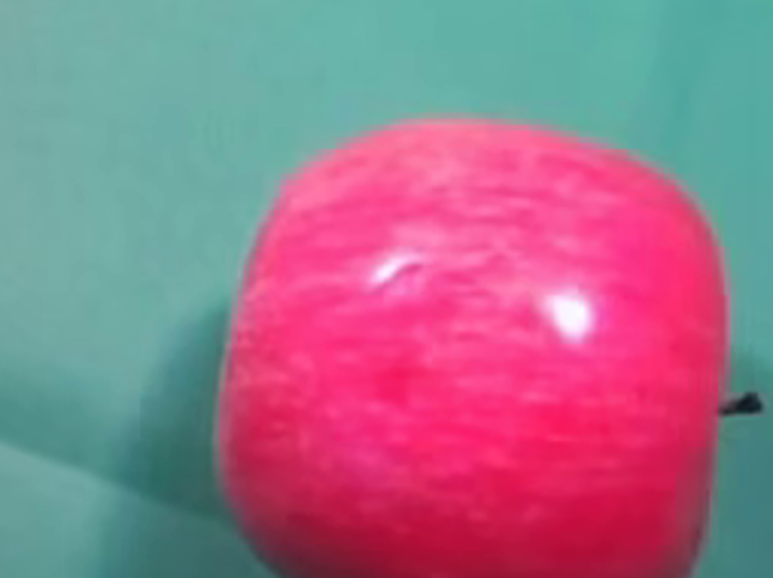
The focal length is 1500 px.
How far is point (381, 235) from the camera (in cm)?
19.5
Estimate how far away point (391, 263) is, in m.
0.193
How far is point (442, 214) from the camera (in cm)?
19.5
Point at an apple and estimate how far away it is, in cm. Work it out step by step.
Location: (473, 393)
Opposite edges: (229, 349), (717, 414)
Size in pixels = sqrt((717 - 229)^2 + (414 - 349)^2) = 492 px
Real size: about 6.5 cm
Depth = focal length * real size / size in pixels = 1500 * 6.5 / 492 = 19.8 cm
